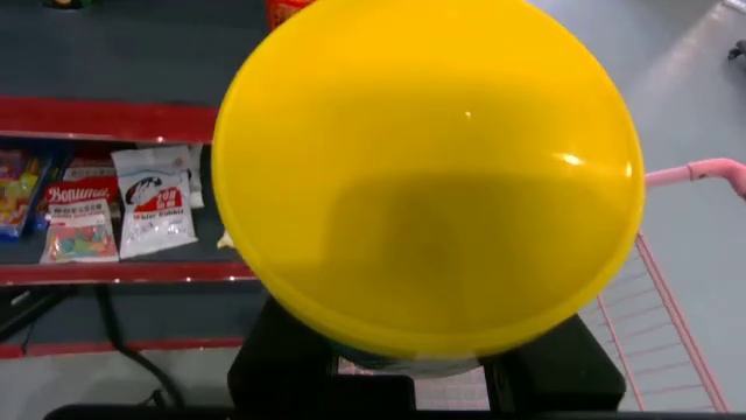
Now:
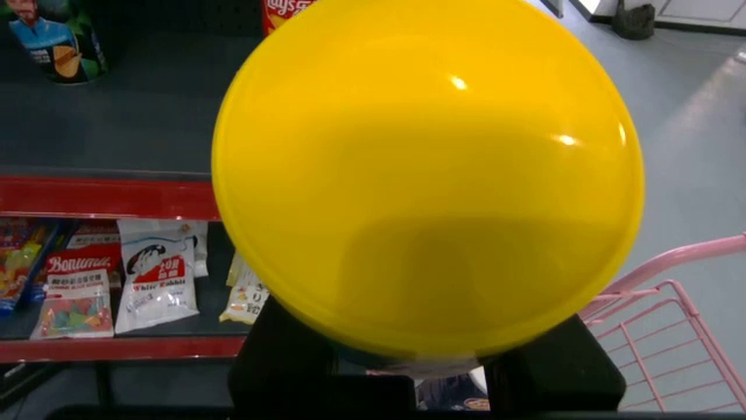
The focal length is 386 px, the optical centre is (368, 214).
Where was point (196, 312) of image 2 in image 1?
[195, 239]
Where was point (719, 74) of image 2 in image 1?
[705, 20]
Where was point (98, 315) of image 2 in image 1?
[102, 242]
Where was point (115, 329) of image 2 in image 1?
[120, 254]
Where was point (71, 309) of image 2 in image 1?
[76, 236]
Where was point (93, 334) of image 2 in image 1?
[99, 259]
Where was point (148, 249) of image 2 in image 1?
[145, 180]
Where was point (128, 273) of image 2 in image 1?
[127, 203]
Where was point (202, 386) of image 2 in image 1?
[200, 312]
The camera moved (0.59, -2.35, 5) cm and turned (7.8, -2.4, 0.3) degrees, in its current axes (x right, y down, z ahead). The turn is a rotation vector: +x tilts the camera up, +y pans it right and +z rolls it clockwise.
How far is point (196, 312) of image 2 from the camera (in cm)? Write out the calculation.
In image 1: (195, 239)
Lens distortion: small
With the camera's turn undone = (195, 239) rotated by (-7.8, 2.4, -0.3) degrees = (211, 293)
Disparity in y = 293 - 312 = -19 px
Pixels from centre = 293 - 214 = 79 px
Depth = (focal length × move down - pixels from centre × move ahead) / disparity = (386 × (-2.35) - 79 × 5) / (-19) = (-907.1 - 395) / (-19) = -1302.1 / (-19) = 68.5 cm
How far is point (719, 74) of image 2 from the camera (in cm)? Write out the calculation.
In image 1: (705, 20)
Lens distortion: small
With the camera's turn undone = (705, 20) rotated by (-7.8, 2.4, -0.3) degrees = (713, 74)
Disparity in x = 713 - 719 = -6 px, too small to triangulate
Depth by eye ≈ 266.7 cm
